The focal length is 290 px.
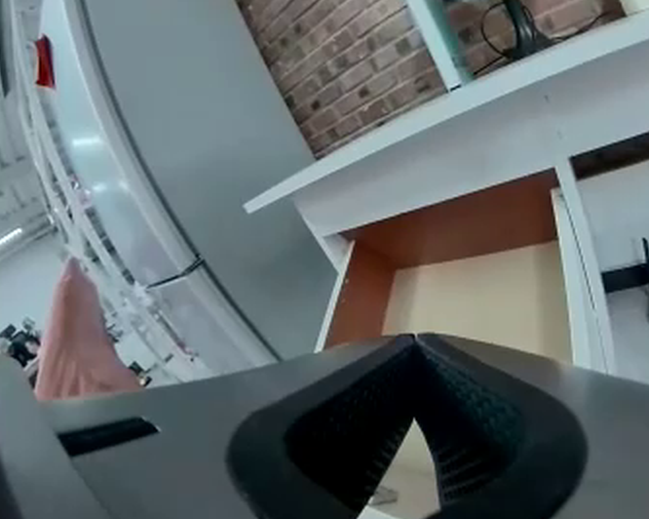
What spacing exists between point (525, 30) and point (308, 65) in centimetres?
63.6

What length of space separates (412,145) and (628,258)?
0.734 meters

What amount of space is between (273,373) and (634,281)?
92.9 cm

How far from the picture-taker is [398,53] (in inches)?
24.05

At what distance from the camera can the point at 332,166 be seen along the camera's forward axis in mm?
234

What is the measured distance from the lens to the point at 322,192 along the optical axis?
13.11 inches

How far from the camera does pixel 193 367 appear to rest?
112.0 centimetres

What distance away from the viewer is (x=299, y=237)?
82.4 centimetres

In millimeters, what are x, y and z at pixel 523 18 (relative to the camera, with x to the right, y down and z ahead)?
(325, -419, 320)

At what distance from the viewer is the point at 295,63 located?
0.806 metres

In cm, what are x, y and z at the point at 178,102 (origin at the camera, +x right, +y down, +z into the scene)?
(-35.6, -33.1, 62.5)

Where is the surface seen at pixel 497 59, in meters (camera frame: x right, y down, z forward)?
(0.367, -0.443, 0.475)

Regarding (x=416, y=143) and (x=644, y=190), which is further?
(x=644, y=190)

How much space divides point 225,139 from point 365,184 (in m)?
0.549

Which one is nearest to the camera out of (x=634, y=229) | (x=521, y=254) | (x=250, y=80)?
(x=521, y=254)

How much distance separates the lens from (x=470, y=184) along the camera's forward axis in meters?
0.223

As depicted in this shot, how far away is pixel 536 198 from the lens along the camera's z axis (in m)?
0.212

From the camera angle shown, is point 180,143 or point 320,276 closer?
point 180,143

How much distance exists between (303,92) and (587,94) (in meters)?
0.878

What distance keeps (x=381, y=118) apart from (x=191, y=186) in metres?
0.511

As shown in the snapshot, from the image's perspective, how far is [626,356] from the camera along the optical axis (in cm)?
46.3

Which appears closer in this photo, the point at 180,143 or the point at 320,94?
the point at 180,143

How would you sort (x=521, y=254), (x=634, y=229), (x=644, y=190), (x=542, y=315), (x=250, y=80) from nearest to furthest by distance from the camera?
(x=542, y=315) < (x=521, y=254) < (x=644, y=190) < (x=634, y=229) < (x=250, y=80)
